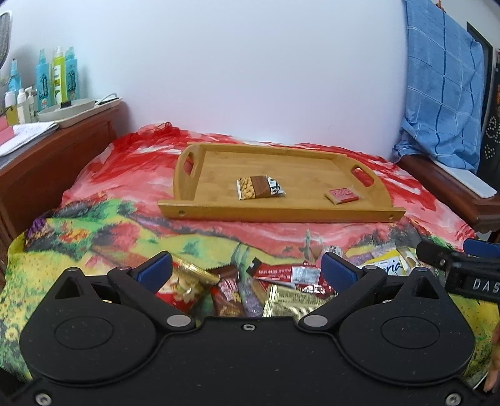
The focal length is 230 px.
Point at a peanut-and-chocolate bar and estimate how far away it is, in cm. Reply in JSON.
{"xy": [260, 187], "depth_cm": 35.4}
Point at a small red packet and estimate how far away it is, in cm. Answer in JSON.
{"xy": [342, 194], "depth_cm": 37.2}
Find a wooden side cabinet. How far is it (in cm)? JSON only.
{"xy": [62, 147], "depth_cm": 36.0}
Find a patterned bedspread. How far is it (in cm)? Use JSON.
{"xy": [103, 231], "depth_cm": 27.1}
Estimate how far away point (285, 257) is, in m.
0.262
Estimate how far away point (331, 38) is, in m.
0.558
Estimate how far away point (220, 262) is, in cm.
24.8
